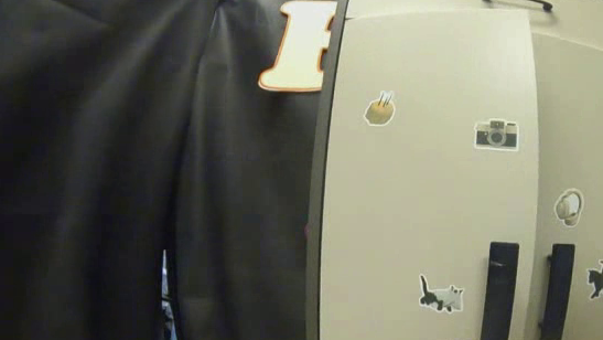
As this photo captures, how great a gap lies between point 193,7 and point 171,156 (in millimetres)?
440

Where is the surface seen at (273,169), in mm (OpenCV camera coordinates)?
(-64, -3, 809)

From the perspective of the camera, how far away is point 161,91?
2.464ft

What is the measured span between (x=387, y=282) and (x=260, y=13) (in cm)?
82.9

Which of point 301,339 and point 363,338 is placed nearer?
point 363,338

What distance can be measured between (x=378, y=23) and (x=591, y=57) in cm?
30.0

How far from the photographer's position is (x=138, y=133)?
69.8 cm

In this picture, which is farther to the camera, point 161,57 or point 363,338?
point 161,57

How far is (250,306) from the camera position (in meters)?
0.770

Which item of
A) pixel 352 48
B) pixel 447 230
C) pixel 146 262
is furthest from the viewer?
pixel 146 262

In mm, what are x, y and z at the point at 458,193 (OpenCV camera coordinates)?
(160, 25, 335)

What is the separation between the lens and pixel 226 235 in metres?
0.799

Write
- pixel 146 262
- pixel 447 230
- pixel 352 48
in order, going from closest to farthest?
pixel 447 230, pixel 352 48, pixel 146 262

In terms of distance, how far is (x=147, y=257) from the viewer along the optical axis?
70.2cm

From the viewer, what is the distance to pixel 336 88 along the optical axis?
0.438 meters

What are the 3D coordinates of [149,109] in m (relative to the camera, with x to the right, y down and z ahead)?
(-0.340, -0.158, 0.720)

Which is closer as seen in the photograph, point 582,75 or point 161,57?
point 582,75

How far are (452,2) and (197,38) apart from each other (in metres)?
0.648

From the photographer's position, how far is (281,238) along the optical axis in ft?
2.565

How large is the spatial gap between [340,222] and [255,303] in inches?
19.26

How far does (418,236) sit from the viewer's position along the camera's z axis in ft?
1.161

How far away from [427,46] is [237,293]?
0.696 metres

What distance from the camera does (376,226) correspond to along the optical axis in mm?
381
